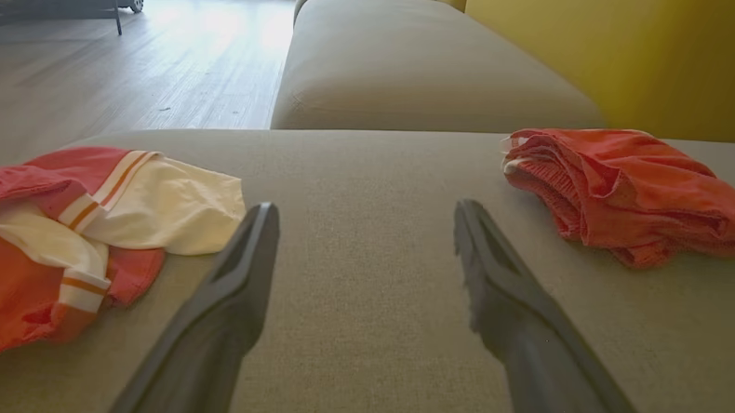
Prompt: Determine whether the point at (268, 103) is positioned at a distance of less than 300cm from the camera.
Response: yes

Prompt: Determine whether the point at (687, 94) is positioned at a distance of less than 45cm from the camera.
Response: no

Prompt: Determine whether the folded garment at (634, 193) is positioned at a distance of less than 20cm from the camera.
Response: no

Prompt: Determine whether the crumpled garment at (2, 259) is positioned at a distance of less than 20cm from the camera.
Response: no

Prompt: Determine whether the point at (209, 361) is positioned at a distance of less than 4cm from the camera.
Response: no

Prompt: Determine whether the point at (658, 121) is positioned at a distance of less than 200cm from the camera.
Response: yes

